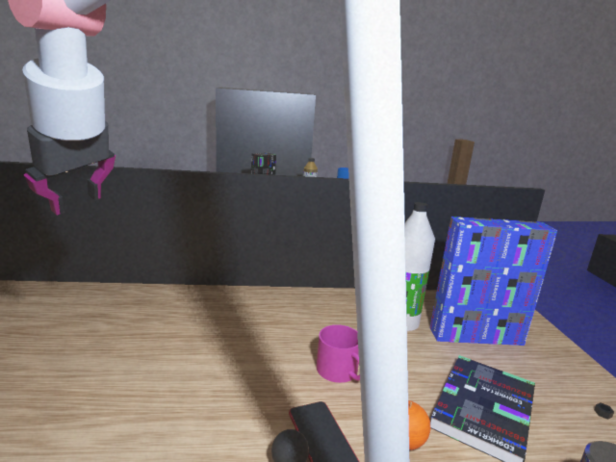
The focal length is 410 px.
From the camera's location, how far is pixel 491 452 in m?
0.669

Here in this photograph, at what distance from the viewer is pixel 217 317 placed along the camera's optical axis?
1.007 meters

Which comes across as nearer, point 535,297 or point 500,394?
point 500,394

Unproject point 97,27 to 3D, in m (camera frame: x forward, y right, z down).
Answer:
(0.411, -0.211, -0.204)

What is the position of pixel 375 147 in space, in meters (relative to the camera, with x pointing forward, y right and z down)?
(0.307, 0.051, -0.062)

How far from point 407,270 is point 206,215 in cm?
53.8

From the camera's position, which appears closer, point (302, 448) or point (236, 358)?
point (302, 448)

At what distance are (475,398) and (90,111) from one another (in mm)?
770

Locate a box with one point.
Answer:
(490,280)

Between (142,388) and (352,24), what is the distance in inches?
28.54

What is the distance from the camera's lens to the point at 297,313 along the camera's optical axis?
105.0 cm

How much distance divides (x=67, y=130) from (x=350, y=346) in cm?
65.3

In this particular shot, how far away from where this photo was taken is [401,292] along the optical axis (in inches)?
13.49

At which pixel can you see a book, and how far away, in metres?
[486, 410], 0.733 metres

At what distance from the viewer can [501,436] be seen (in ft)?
2.227

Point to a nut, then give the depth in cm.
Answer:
[603, 410], 76.9 cm

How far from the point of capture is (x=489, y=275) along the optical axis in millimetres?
917

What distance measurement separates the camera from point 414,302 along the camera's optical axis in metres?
0.982

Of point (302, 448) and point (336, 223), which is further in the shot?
point (336, 223)

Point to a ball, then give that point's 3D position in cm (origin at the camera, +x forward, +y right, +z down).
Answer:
(290, 447), at (59.6, -2.6, 31.4)

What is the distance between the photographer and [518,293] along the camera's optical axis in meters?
0.933
